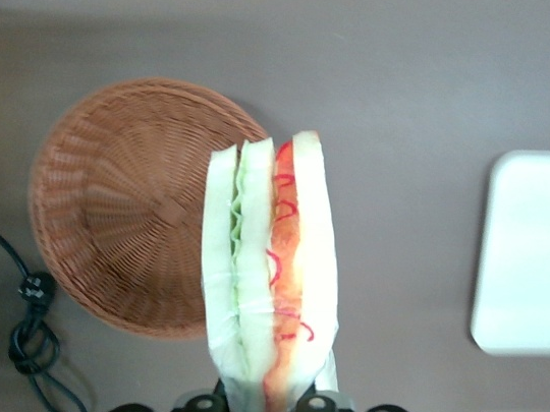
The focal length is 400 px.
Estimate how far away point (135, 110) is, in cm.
43.3
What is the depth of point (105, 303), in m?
0.472
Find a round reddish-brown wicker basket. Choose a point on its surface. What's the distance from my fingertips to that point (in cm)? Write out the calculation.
Where the fingertips would meet: pixel (272, 370), depth ~ 16.3 cm
Round reddish-brown wicker basket: pixel (117, 185), depth ~ 47.1 cm
Ahead = object depth - fingertip depth = 47.1 - 16.3 = 30.8 cm
Right of the fingertips ~ -20.9 cm
Down from the fingertips ~ -12.3 cm
Distance = sqrt(ahead**2 + right**2 + down**2) = sqrt(30.8**2 + (-20.9)**2 + (-12.3)**2) = 39.2 cm
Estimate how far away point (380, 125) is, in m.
0.472
